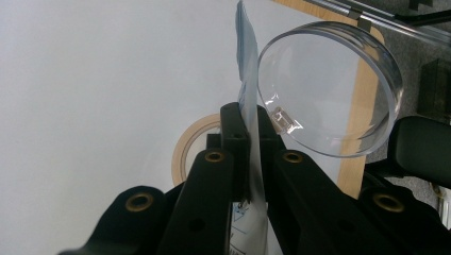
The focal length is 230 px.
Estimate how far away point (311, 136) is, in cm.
15.4
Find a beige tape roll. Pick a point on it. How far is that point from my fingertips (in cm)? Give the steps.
Where the fingertips would meet: pixel (246, 131), depth ≈ 11.2 cm
Beige tape roll: pixel (209, 122), depth ≈ 17.1 cm
Ahead = object depth - fingertip depth = 17.1 - 11.2 = 5.9 cm
Right of the fingertips ≈ -2.2 cm
Down from the fingertips ≈ -0.6 cm
Straight-line distance = √(ahead² + right² + down²) = √(5.9² + (-2.2)² + (-0.6)²) = 6.3 cm
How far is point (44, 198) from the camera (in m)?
0.23
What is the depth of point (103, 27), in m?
0.27
